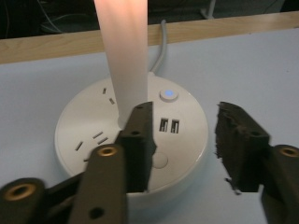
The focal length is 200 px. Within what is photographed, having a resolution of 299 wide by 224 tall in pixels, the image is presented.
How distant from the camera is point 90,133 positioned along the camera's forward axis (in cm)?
15.1

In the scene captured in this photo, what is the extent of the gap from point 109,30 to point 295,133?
193mm

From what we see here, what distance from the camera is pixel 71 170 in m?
0.134

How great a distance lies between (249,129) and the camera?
75mm

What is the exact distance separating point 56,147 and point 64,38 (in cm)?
23.8

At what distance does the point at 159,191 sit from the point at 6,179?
0.388ft

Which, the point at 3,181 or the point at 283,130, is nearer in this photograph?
the point at 3,181

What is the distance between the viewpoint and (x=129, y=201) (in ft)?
0.410

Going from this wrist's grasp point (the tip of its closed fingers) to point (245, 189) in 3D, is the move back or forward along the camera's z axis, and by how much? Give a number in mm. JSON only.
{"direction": "back", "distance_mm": 35}

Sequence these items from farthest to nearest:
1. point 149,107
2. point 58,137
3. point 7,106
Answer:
point 7,106 → point 58,137 → point 149,107

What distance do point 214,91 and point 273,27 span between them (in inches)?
9.34

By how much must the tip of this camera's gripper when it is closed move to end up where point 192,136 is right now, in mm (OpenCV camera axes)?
(13, 11, 36)

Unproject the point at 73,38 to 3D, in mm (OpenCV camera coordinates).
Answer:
(-118, -114, 326)

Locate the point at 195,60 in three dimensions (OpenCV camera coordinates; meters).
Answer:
(0.060, -0.067, 0.258)

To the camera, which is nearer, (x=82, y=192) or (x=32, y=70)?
(x=82, y=192)

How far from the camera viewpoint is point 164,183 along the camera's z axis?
12.7 centimetres

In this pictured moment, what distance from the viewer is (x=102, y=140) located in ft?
0.482

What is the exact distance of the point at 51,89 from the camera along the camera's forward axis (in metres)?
0.224

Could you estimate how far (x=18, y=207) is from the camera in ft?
0.174

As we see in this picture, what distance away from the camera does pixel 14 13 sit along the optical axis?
4.170 feet

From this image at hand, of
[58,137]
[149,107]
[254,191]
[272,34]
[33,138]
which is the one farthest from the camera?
[272,34]

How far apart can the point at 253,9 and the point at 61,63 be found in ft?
6.639

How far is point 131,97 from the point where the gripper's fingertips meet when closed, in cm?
3.7

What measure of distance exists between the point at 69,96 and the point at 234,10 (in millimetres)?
1926

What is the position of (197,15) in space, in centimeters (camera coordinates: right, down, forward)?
(39.0, -78.1, 160.4)

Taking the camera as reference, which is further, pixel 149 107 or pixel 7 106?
pixel 7 106

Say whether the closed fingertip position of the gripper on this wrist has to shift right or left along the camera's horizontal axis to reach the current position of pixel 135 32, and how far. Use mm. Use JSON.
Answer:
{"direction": "left", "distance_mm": 26}
